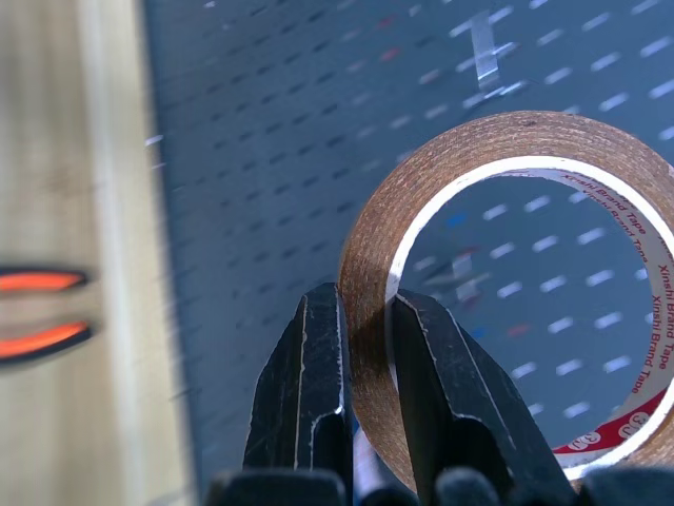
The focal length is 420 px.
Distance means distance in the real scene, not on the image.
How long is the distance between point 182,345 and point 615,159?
308 millimetres

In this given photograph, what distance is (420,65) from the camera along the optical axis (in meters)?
0.26

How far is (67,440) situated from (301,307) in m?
0.25

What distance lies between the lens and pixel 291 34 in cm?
29.9

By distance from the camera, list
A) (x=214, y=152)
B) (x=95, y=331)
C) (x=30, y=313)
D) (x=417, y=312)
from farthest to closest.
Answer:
(x=214, y=152) > (x=95, y=331) > (x=30, y=313) > (x=417, y=312)

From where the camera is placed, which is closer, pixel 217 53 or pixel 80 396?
pixel 80 396

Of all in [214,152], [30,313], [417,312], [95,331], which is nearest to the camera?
[417,312]

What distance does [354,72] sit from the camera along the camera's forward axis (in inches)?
11.06

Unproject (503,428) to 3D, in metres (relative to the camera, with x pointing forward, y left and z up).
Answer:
(0.058, -0.024, -0.025)

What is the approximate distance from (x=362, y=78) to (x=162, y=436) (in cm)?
30.0

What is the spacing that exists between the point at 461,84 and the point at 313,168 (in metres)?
0.11

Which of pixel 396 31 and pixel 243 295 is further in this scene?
pixel 243 295

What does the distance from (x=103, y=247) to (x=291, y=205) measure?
0.14 meters

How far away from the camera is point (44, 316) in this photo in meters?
0.25

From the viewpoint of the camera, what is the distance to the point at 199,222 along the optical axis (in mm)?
322

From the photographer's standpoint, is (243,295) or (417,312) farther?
(243,295)

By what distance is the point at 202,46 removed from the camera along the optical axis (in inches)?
12.85

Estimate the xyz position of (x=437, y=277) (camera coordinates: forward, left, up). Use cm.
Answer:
(25.4, -6.3, -1.6)

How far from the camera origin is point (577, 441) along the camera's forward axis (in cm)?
10.2

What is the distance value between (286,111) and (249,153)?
0.137 feet

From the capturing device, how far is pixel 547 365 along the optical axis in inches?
9.17

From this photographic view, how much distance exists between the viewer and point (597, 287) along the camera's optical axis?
0.737 feet

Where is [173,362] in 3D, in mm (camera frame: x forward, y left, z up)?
(328, 128, -88)
